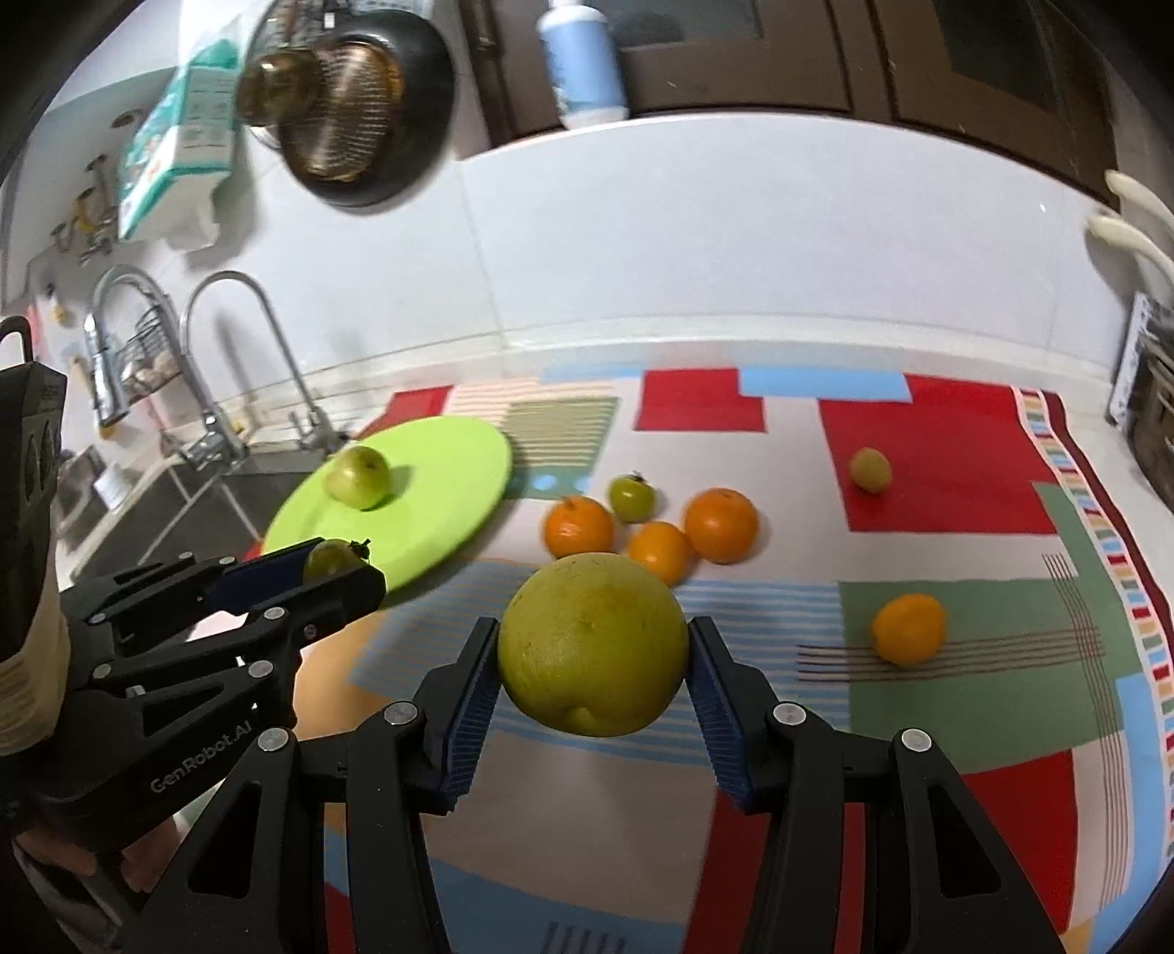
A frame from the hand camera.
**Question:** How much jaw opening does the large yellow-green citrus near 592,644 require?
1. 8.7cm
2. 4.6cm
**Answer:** 2. 4.6cm

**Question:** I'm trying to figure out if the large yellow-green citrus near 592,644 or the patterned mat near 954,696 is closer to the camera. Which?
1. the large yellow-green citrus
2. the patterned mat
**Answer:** 1. the large yellow-green citrus

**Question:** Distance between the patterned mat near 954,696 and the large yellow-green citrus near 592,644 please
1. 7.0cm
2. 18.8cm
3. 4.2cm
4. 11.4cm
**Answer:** 2. 18.8cm

